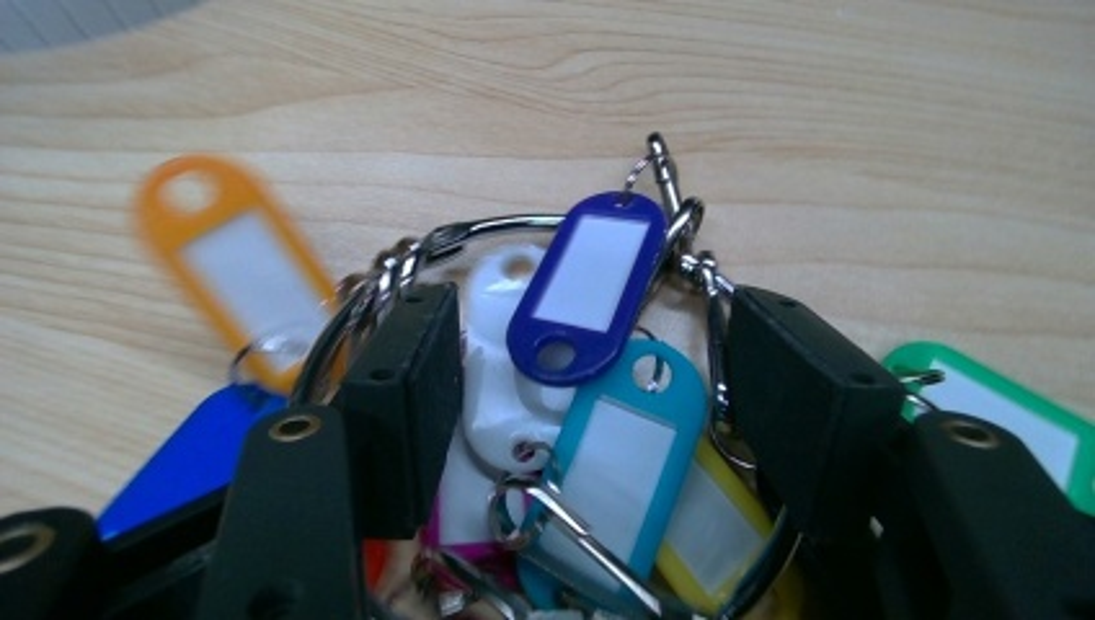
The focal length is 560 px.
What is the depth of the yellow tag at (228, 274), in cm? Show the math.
Actual size ≈ 2.6 cm
Opposite edges: (195, 300), (291, 226)
Size in the image = √((291 − 195)² + (300 − 226)²) = 121 px
Distance from the camera = focal length × actual size / size in the image = 560 × 2.6 / 121 = 12.0 cm
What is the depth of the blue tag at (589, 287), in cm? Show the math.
Actual size ≈ 2.1 cm
Opposite edges: (540, 263), (637, 312)
Size in the image = √((637 − 540)² + (312 − 263)²) = 109 px
Distance from the camera = focal length × actual size / size in the image = 560 × 2.1 / 109 = 10.8 cm
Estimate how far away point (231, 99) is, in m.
0.15
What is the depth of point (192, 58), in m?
0.15
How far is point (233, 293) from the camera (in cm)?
12.1
